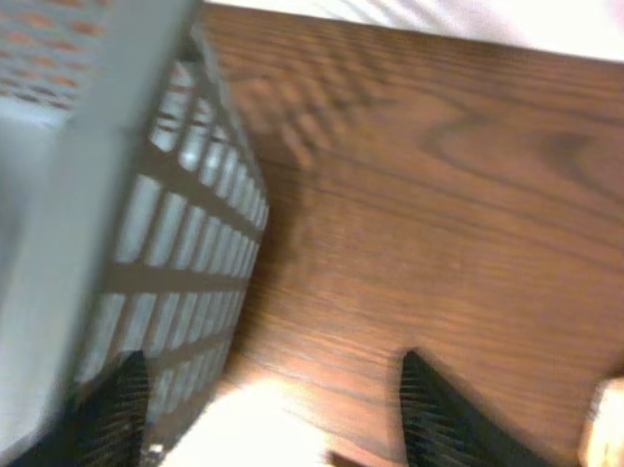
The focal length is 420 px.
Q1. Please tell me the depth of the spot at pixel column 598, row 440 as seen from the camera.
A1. 28.8 cm

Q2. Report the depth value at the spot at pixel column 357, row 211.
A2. 35.1 cm

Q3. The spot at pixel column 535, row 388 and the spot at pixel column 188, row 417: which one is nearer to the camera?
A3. The spot at pixel column 188, row 417

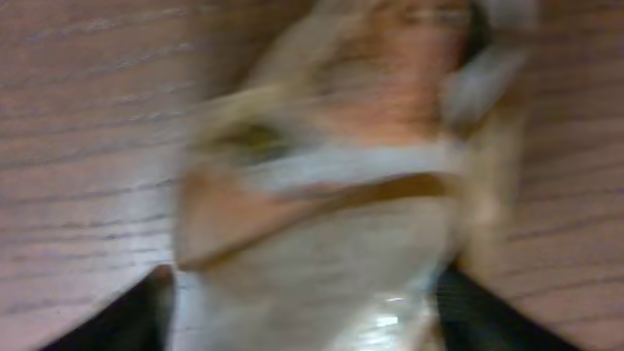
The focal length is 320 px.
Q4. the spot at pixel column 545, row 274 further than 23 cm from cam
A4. No

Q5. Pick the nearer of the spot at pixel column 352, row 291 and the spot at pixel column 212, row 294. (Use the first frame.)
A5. The spot at pixel column 212, row 294

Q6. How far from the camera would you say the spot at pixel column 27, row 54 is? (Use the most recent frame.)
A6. 8.2 cm

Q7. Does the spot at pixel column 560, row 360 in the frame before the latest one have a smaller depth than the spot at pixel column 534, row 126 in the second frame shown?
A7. No

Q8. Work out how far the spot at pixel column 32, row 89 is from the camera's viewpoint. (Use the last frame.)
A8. 8.5 cm

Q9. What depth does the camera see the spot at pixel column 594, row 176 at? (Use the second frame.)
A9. 9.3 cm

